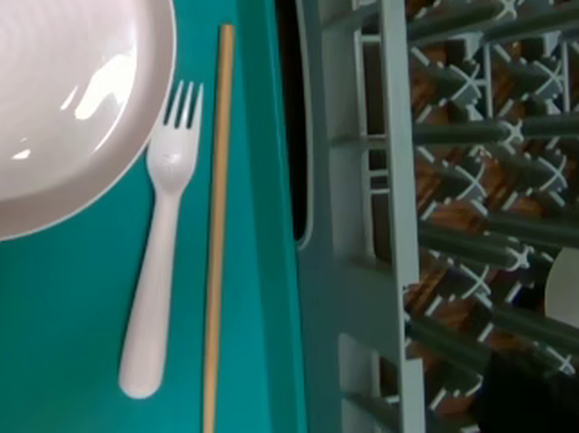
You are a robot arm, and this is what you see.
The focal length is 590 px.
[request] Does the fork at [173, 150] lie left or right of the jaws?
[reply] left
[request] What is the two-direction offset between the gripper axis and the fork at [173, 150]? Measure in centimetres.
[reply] left by 1.5, then down by 5.0
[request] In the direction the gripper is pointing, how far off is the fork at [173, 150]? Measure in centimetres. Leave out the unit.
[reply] 19.4
